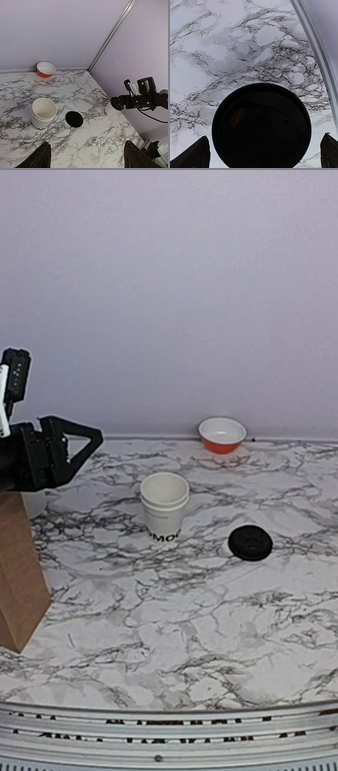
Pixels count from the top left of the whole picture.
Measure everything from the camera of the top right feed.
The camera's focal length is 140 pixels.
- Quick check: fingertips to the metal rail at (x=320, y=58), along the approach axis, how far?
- approximately 19.5 centimeters
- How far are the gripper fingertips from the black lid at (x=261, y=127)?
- approximately 1.5 centimeters
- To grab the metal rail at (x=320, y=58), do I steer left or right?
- right
